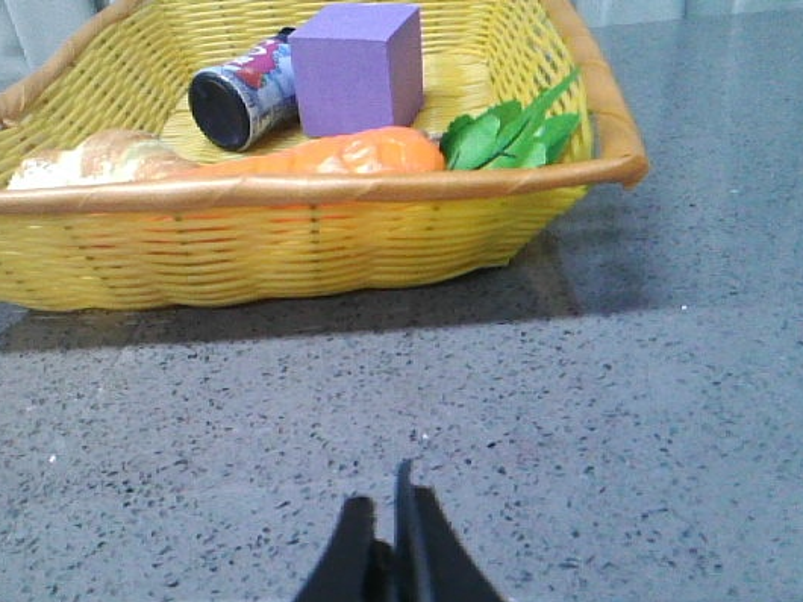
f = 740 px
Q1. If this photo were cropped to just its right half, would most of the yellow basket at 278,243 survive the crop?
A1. no

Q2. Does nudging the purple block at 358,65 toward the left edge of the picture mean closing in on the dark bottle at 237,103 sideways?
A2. yes

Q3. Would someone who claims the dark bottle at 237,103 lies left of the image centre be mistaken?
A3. no

